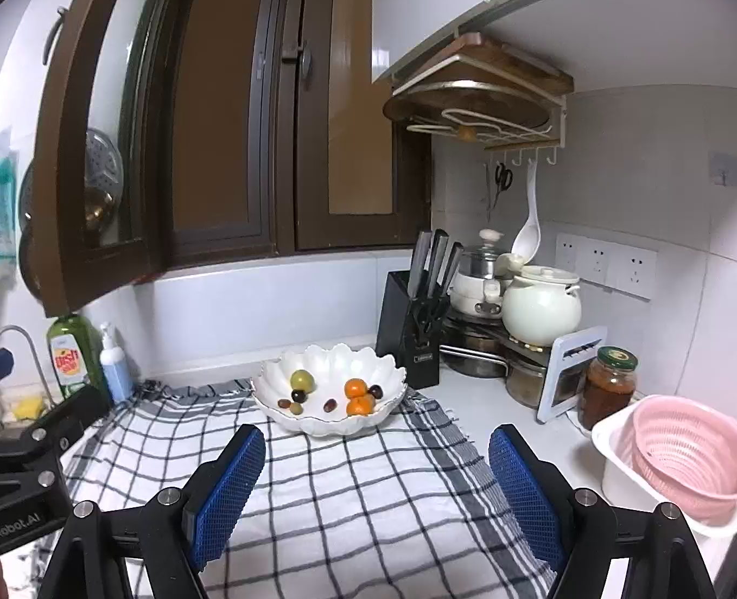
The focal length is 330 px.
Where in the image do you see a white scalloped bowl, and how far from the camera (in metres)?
(329,388), 0.656 metres

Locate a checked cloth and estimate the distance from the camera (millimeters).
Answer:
(350, 503), 376 millimeters

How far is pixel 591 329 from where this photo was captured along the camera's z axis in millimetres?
513

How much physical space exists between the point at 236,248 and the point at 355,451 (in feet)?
1.839

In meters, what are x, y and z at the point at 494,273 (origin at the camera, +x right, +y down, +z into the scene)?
(0.262, -0.058, 0.668)

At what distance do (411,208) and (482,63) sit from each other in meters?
0.461

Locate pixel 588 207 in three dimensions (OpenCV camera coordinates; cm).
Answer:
(45.5, -20.5, 57.3)

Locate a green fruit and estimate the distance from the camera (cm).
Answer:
(302, 378), 62.5 cm

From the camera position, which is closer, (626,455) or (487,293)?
(626,455)

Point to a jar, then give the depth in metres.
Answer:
(608, 387), 0.444 metres

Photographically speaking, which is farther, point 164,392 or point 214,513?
point 164,392

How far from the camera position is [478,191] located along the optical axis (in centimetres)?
80.8

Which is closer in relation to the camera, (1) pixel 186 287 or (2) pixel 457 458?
(2) pixel 457 458

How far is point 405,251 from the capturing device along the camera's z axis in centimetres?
84.9

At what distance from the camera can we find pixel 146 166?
1.742 feet

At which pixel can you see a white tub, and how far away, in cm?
[618,478], 29.3 cm

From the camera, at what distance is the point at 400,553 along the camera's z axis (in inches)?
11.60

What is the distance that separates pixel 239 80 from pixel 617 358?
1032mm

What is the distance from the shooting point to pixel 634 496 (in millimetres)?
263

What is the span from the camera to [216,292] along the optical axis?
65.7 cm

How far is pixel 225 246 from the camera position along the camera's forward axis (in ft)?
2.532

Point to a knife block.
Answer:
(416, 330)

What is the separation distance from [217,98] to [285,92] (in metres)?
0.189
